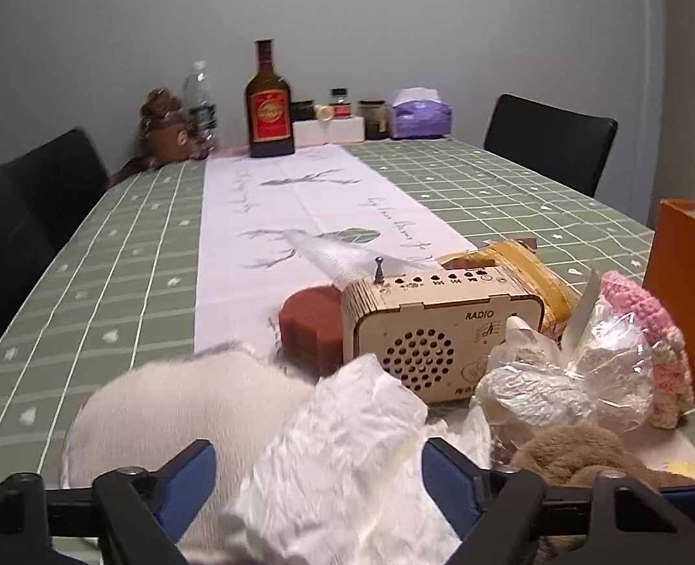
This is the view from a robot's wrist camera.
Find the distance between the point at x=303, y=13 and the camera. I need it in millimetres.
Maybe 1024 mm.
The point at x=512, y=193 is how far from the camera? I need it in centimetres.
I'd estimate 71.6 cm.
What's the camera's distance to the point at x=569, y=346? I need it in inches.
Somewhere near 9.2 in.
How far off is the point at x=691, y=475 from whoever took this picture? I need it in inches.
Depth: 8.2 in.
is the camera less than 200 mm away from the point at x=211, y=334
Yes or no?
No.
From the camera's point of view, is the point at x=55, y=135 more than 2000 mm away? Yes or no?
No.
